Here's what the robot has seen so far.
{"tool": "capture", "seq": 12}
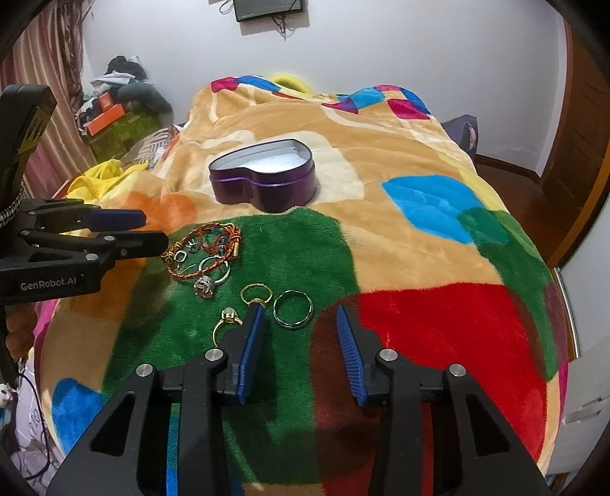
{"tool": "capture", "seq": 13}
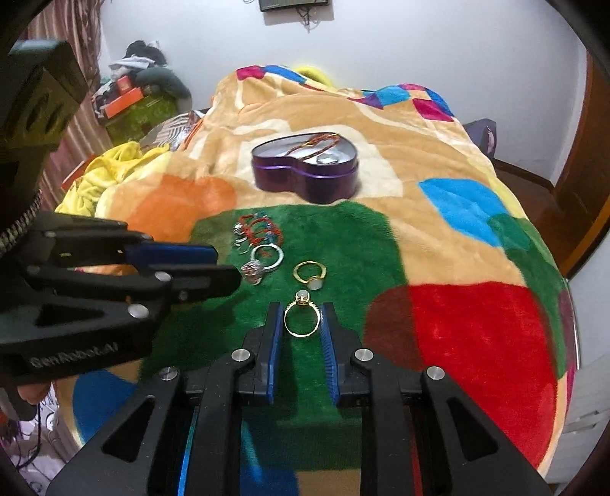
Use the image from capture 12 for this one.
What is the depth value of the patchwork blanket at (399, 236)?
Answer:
15 cm
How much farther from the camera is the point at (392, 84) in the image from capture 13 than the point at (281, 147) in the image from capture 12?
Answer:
82 cm
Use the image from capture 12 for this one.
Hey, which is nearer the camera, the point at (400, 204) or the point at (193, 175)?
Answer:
the point at (400, 204)
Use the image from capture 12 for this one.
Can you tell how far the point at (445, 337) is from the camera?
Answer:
10 cm
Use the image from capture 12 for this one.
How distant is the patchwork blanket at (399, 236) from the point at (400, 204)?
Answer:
5 cm
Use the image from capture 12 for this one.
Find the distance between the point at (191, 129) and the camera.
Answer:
55 cm
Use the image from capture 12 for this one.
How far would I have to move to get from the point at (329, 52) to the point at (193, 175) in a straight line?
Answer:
133 cm
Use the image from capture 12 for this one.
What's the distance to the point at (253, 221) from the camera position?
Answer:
18 cm
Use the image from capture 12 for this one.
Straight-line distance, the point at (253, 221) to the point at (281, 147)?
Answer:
11 cm
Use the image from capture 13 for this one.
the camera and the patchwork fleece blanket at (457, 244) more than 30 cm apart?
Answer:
no
